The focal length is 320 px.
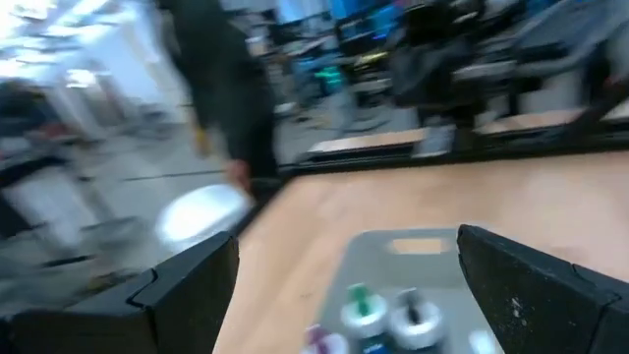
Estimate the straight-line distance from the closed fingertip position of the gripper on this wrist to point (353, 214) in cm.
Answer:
43.8

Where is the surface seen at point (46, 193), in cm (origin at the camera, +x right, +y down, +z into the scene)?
(-236.0, 11.1, 275.2)

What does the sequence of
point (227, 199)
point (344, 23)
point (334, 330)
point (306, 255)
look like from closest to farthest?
point (334, 330), point (306, 255), point (344, 23), point (227, 199)

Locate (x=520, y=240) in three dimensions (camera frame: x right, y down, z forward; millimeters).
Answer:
(242, 71, 375)

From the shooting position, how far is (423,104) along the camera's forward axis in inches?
12.89

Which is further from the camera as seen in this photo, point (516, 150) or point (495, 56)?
point (516, 150)

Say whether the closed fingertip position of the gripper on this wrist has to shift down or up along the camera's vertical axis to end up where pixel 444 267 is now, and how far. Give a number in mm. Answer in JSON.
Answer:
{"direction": "down", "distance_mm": 73}

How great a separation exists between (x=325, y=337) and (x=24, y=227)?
3.379 meters

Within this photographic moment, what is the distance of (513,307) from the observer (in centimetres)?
8.0

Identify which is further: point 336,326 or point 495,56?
point 495,56

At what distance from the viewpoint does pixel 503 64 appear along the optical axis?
0.314 metres

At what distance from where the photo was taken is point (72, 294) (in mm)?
2253

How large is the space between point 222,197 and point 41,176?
2356mm

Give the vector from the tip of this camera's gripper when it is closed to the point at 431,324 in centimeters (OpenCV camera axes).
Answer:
(6.7, 7.8, 10.3)

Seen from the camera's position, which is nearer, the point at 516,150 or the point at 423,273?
the point at 423,273

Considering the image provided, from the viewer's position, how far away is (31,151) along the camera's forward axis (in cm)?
254.7

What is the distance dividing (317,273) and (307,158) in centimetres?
39.2

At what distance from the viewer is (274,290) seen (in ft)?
1.443

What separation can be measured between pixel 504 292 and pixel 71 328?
9.3cm

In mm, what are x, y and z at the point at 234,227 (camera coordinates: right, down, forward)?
(-156, 89, 603)

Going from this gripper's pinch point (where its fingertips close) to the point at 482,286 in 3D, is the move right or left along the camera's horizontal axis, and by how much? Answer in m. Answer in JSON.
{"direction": "right", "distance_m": 0.038}

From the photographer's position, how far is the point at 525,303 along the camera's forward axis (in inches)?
2.99

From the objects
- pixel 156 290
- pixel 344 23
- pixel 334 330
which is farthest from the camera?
pixel 344 23

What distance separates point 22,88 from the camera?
97.20 inches

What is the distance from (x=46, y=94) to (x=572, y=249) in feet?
11.456

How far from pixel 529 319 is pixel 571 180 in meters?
0.472

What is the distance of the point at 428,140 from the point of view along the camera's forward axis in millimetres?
641
